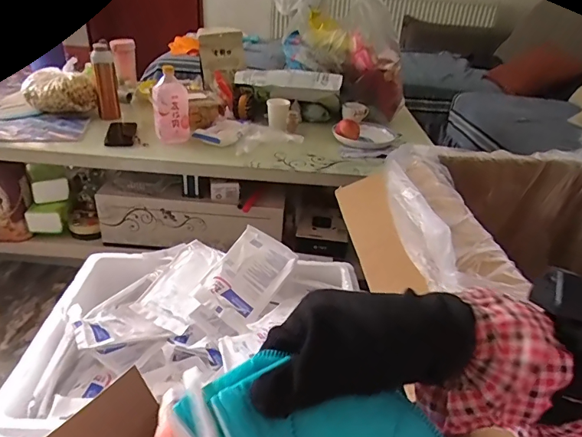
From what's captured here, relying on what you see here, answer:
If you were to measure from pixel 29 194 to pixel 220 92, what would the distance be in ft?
2.041

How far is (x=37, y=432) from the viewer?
591 mm

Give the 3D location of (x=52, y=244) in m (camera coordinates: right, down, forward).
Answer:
(-0.711, 0.079, 1.271)

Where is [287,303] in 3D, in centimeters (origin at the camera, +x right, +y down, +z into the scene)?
(-0.6, 15.2, 76.6)

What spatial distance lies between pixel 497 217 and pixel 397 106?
568mm

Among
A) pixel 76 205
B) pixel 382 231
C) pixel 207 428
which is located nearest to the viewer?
pixel 207 428

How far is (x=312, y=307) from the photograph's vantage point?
26.2 cm

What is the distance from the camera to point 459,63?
2.117 metres

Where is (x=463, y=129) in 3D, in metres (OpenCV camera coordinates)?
(0.730, -0.377, 1.802)

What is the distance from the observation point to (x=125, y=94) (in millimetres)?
1446

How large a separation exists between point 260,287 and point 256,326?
0.084 m

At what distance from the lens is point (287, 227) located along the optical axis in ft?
4.256

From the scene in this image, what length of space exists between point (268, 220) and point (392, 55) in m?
0.665

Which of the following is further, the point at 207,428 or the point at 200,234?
the point at 200,234

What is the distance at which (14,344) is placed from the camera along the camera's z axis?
106.6cm

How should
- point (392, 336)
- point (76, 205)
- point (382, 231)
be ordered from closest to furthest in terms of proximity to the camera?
point (392, 336), point (382, 231), point (76, 205)

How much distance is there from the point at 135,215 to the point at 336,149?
0.597 metres

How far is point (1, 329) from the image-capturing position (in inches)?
43.42

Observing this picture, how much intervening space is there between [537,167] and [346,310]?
0.843m

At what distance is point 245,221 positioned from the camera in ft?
3.890

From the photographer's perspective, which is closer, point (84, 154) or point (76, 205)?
point (84, 154)

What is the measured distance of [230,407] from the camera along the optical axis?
0.760ft

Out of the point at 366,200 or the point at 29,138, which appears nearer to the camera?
the point at 366,200
